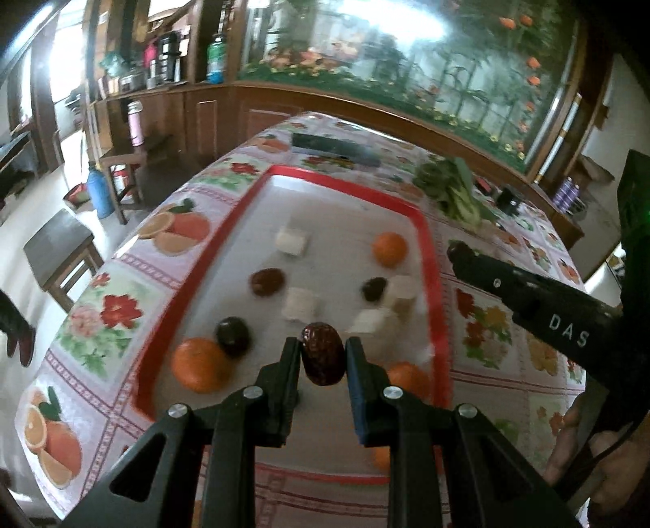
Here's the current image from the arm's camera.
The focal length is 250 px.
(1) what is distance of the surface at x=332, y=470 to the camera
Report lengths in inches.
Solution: 5.0 inches
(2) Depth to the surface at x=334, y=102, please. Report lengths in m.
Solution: 0.976 meters
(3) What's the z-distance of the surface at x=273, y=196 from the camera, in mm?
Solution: 284 millimeters
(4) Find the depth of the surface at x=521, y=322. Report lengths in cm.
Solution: 7.9 centimeters
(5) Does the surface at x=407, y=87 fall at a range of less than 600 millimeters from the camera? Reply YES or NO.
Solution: NO
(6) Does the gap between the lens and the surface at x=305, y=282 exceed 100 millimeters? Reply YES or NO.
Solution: YES
